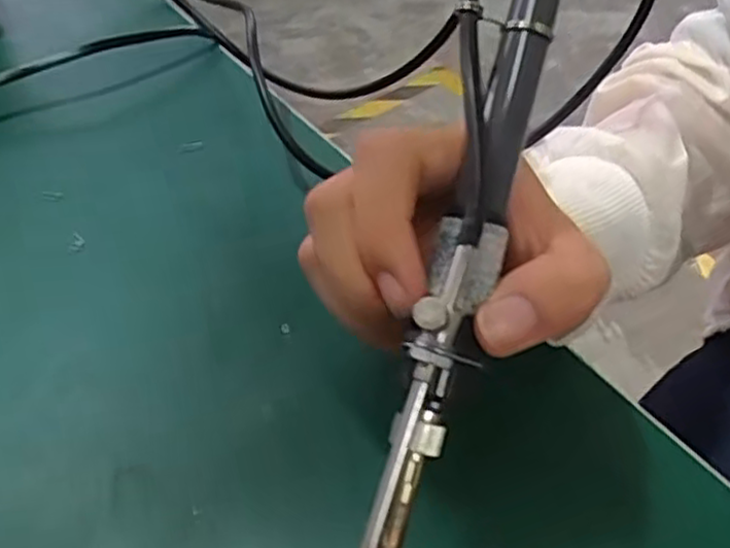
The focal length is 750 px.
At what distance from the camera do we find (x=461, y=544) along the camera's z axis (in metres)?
0.228

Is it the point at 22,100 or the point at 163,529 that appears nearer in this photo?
the point at 163,529

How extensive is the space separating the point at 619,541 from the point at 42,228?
251 millimetres

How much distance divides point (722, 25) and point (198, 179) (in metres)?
0.246

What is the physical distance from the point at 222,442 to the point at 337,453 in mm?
40

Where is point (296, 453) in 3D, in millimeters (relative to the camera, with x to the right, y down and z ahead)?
(-24, 61, 253)

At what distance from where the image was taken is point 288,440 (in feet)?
0.843

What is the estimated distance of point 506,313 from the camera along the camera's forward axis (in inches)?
7.40

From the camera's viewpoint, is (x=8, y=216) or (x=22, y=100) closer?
(x=8, y=216)

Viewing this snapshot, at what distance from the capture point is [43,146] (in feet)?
1.128

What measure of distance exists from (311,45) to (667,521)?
1.387m

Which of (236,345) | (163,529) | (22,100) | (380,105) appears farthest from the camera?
(380,105)

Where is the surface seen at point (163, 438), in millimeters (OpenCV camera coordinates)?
(-69, 56, 254)

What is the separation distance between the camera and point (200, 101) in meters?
0.371

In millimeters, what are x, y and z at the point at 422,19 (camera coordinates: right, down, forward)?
(122, -545, 1599)

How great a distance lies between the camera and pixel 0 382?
26.6cm

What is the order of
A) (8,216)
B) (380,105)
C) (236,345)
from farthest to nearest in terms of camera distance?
(380,105)
(8,216)
(236,345)

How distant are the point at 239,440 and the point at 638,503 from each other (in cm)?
13.3

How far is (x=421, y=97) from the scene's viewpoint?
148.2cm

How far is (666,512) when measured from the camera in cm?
24.2

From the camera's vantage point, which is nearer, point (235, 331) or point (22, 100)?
point (235, 331)

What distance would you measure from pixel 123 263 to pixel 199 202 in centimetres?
4.1

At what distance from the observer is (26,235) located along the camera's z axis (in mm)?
310
